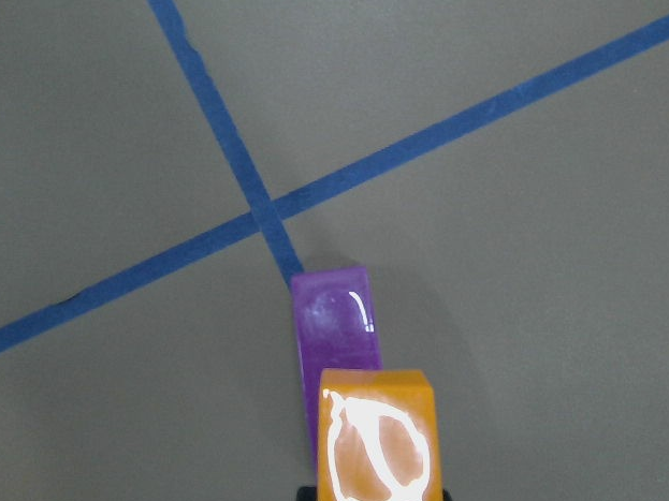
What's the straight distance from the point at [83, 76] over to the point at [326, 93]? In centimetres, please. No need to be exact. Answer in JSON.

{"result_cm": 11}

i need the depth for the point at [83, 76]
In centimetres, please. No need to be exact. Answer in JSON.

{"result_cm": 22}

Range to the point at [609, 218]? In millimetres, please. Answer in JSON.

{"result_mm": 219}

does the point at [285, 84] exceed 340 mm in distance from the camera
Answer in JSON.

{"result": false}

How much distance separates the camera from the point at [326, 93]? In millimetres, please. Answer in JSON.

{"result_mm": 218}

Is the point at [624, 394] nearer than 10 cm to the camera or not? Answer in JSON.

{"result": false}

